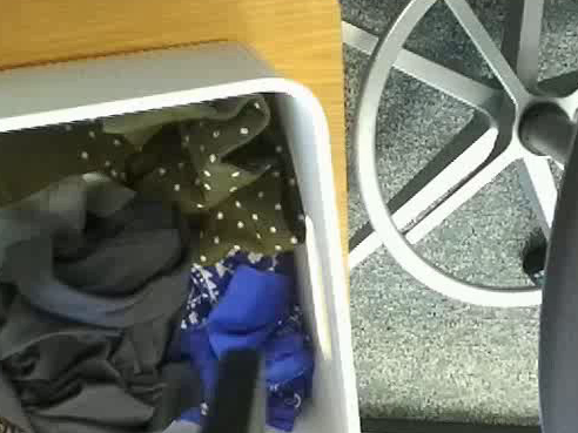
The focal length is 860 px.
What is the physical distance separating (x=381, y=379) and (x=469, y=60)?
1.803ft

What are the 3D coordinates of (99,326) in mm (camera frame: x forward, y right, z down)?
(473, -103, 60)

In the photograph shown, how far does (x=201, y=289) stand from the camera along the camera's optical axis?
1.783 feet

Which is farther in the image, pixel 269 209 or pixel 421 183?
pixel 421 183

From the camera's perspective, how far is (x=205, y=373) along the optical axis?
22.02 inches

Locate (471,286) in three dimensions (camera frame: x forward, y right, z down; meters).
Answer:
(1.115, 0.240, 0.093)

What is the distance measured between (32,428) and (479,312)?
1.01m

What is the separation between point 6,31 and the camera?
0.53 m

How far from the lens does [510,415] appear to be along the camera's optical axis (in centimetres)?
148.3

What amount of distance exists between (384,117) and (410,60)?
14.1 cm

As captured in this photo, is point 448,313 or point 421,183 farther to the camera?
point 448,313

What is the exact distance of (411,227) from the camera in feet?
3.83

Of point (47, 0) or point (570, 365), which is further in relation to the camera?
point (570, 365)

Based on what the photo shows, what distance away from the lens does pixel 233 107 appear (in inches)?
17.64

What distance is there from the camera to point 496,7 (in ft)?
3.89

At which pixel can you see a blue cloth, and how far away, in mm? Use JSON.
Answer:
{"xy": [261, 316], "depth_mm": 554}

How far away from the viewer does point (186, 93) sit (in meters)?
0.40

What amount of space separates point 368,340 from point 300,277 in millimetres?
860
